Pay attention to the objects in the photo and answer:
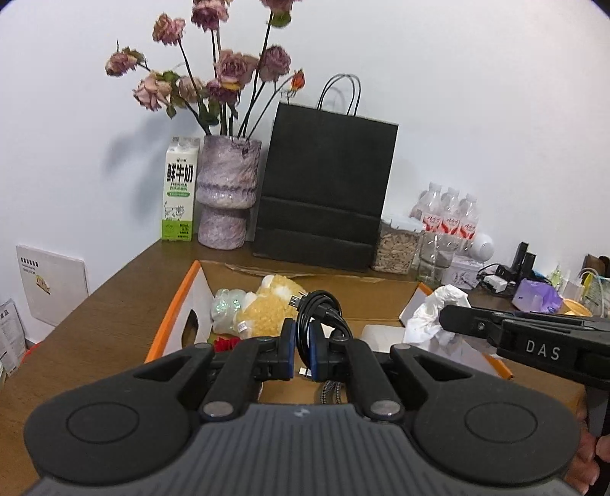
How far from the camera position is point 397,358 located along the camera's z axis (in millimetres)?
87

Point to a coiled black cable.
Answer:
[320, 309]

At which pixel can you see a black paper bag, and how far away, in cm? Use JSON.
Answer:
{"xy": [324, 195], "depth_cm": 57.8}

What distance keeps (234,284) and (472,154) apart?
70.0 centimetres

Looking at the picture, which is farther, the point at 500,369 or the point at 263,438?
the point at 500,369

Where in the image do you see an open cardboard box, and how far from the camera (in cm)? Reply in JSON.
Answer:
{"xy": [179, 305], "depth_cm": 26.0}

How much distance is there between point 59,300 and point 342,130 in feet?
3.602

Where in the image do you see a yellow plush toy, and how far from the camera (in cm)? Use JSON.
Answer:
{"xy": [271, 305], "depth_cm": 29.4}

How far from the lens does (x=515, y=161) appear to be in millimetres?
649

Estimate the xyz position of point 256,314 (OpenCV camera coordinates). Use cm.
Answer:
(-4.6, 5.9, 27.9)

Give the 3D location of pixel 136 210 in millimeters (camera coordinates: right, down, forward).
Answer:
(-458, -123, 685)

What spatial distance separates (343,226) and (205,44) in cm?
57.7

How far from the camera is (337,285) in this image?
0.398 m

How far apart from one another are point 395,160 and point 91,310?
0.706 m

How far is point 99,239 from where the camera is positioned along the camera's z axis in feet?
2.323

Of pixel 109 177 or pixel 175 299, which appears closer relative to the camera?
pixel 175 299

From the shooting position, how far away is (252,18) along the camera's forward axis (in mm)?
520

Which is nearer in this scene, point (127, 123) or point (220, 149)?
point (220, 149)

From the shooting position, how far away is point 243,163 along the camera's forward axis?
1.799ft

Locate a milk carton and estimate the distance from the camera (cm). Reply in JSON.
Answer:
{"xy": [179, 191], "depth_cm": 57.7}

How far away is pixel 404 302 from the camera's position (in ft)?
1.404

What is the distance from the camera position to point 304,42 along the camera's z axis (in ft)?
1.808
